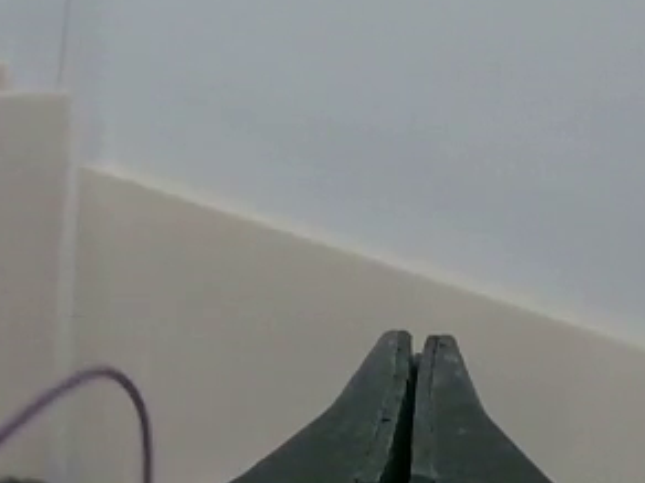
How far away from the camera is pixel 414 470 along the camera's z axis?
0.09 m

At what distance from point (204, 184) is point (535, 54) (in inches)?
15.75

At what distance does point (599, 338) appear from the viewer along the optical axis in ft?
2.33

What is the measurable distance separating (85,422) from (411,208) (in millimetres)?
566

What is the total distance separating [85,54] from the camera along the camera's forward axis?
1.02 meters

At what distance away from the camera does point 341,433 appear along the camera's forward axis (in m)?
0.10

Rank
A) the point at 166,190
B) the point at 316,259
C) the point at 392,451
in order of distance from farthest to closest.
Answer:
the point at 166,190 → the point at 316,259 → the point at 392,451

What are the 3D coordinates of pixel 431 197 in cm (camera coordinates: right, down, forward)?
(10.2, -4.1, 79.7)

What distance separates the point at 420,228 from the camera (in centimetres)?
81.0

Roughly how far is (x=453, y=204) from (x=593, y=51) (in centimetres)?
18.6

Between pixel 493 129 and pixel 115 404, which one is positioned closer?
pixel 493 129

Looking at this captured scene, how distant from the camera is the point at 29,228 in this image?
1.05m

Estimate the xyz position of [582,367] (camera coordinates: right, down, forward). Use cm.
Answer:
(22.3, 10.8, 72.1)

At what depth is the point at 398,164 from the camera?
0.81m

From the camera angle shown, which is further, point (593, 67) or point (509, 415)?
point (509, 415)

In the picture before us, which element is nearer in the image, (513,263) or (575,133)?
(575,133)

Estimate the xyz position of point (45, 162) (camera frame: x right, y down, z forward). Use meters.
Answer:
(-0.308, -0.090, 1.033)

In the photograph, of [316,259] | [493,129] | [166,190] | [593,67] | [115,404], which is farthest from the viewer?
[115,404]

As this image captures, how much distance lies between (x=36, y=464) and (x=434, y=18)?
77.6cm

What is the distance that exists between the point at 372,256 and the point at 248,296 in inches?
6.61

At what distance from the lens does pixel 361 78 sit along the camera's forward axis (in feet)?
2.69

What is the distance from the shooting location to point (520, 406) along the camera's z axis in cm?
76.3

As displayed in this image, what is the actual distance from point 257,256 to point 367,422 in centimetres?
82.7
